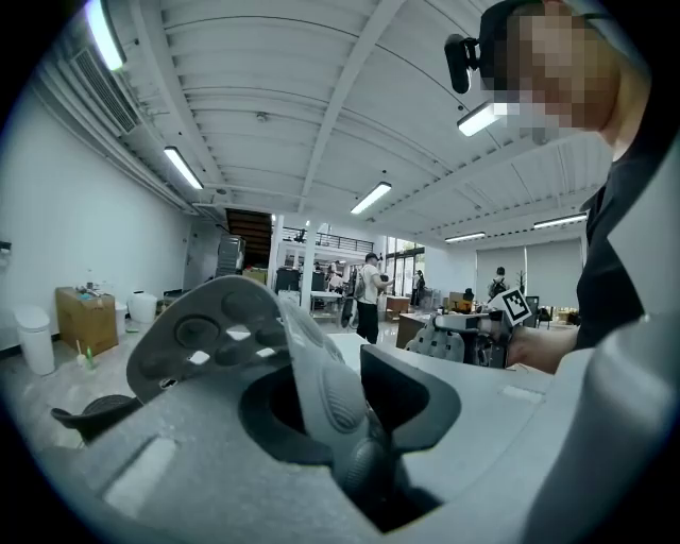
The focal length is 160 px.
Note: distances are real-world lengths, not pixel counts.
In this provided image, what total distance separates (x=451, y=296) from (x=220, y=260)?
6.888 meters

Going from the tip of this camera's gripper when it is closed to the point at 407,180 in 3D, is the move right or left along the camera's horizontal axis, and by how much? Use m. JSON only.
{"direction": "right", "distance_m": 1.093}

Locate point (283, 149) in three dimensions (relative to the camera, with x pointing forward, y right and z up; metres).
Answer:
(1.852, -0.809, 1.674)

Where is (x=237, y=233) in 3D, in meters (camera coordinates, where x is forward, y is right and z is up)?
(3.929, -2.869, 1.005)

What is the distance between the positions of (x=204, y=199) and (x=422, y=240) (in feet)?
19.625

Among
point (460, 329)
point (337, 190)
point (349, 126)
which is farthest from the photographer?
point (337, 190)

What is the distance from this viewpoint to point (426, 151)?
65.29 inches

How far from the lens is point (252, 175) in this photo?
7.960 ft

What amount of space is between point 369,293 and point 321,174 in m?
2.098

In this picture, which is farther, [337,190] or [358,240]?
[358,240]

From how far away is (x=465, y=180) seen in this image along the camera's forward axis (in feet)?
5.920

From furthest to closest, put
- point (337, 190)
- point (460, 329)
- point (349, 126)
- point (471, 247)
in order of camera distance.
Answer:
point (471, 247) > point (337, 190) > point (349, 126) > point (460, 329)

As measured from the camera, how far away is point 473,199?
244.6 centimetres

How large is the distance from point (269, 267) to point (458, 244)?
5.823 m

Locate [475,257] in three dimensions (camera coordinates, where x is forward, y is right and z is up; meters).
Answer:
(4.284, 4.307, 0.383)

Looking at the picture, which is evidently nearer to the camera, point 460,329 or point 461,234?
point 460,329

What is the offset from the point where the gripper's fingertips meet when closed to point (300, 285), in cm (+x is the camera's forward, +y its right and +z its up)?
(375.2, -102.3, -33.5)

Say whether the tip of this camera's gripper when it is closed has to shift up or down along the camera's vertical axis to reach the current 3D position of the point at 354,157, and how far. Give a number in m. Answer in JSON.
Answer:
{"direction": "up", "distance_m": 1.639}

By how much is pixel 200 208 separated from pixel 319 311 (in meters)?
4.033

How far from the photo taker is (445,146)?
1493 millimetres

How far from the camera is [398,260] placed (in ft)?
16.168

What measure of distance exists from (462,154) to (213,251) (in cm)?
588.2

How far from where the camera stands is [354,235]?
4.632 meters

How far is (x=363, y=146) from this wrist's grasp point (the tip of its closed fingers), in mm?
2352

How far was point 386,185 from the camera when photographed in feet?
6.897

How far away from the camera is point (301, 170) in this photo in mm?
2349

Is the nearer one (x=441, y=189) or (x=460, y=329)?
(x=460, y=329)
